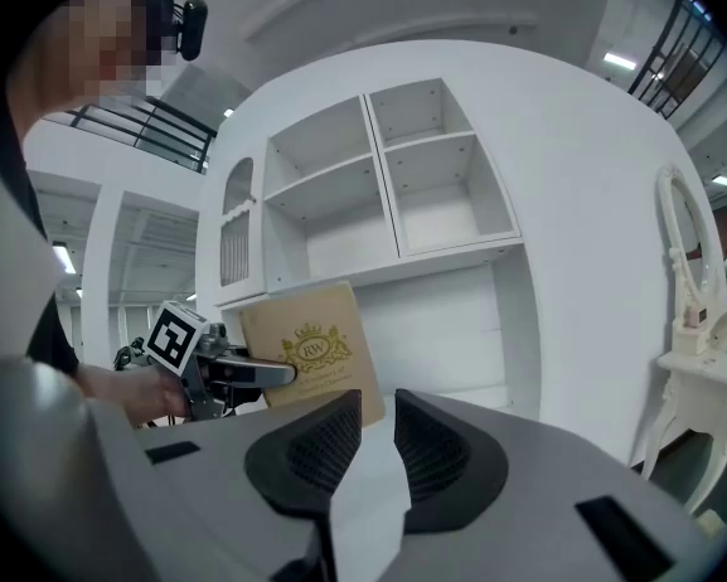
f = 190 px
Q1. Is the camera more than 16cm away from the book @ column 313, row 348? Answer in JSON.
A1. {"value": true}

Q2. The surface at column 417, row 328 is how far from the camera in centimetres? A rough figure will do. Answer in JSON.
A2. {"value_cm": 66}

Q3. Which of the two, the surface at column 228, row 200 or the surface at column 481, row 381, is further from the camera? Answer in JSON.
A3. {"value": "surface at column 228, row 200"}

